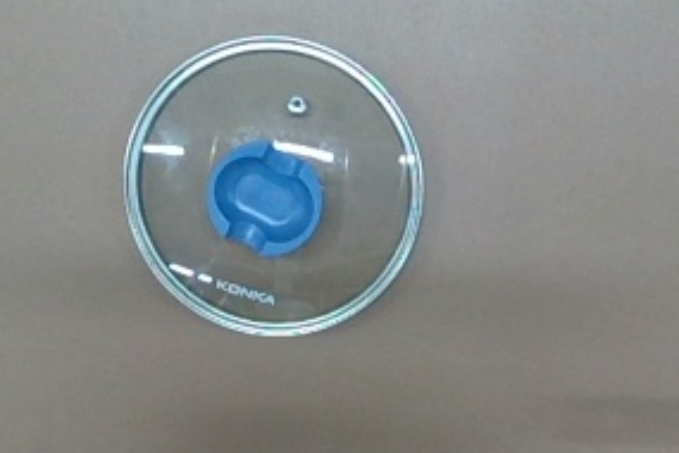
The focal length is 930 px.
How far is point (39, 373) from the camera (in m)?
0.559
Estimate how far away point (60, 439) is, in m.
0.572
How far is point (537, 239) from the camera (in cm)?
53.8
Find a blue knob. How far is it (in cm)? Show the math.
Location: (265, 191)
Edge pixels: (212, 171), (319, 225)
Size in the image = sqrt((319 - 212)^2 + (225 - 171)^2) = 120 px
Physical size: about 6.5 cm
Distance from the camera = focal length * physical size / size in the image = 930 * 6.5 / 120 = 50.4 cm
